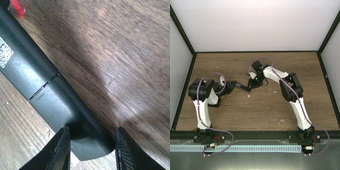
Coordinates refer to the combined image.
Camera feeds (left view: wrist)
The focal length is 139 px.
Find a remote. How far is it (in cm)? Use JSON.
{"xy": [39, 78], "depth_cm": 8.6}
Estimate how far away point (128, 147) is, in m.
0.065
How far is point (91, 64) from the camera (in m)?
0.097
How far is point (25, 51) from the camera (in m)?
0.083
